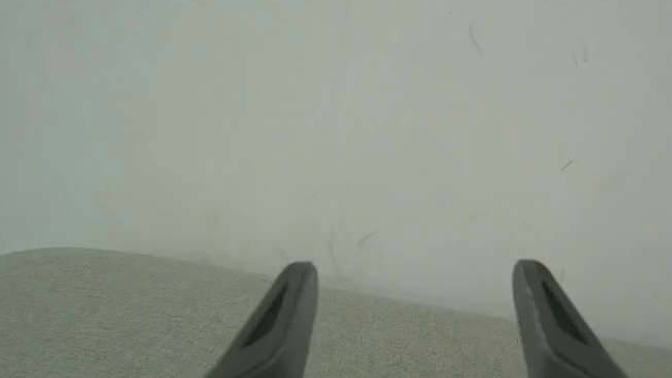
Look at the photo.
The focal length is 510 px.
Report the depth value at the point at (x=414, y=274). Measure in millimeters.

roughly 561 mm

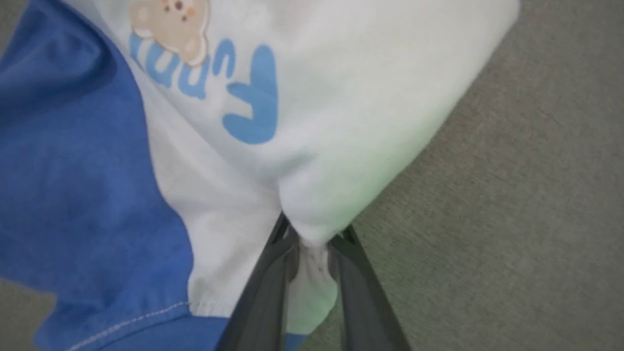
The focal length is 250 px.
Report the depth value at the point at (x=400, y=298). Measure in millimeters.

roughly 119 mm

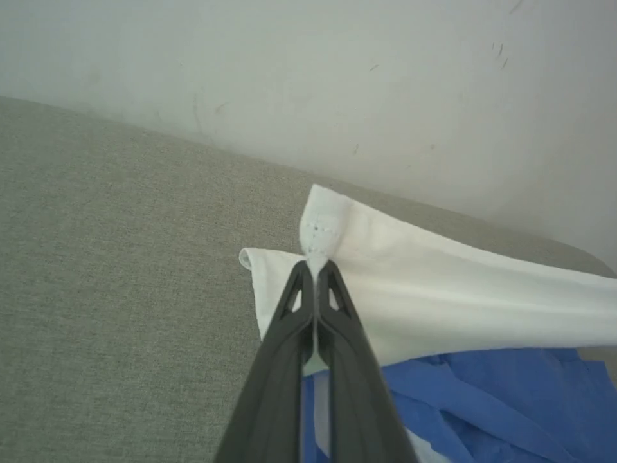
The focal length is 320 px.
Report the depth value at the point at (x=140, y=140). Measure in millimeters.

roughly 331 mm

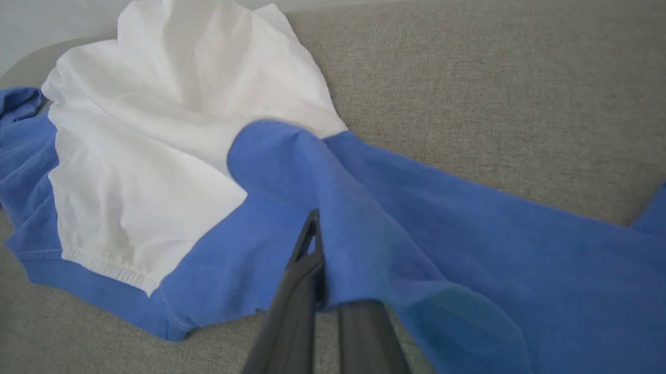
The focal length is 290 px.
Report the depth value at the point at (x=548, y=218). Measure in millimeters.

roughly 137 mm

